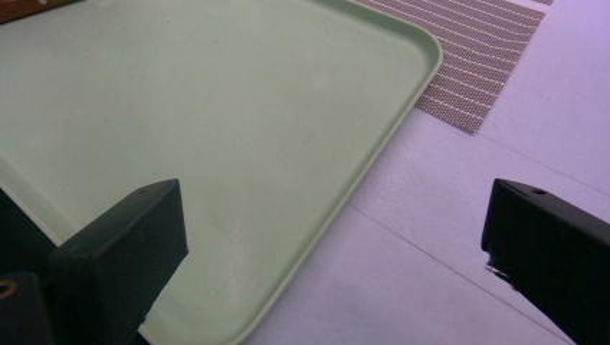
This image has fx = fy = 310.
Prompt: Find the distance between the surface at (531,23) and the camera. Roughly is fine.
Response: 10 inches

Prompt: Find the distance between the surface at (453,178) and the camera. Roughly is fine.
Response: 8 inches

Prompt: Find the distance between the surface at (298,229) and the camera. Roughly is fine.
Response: 7 inches

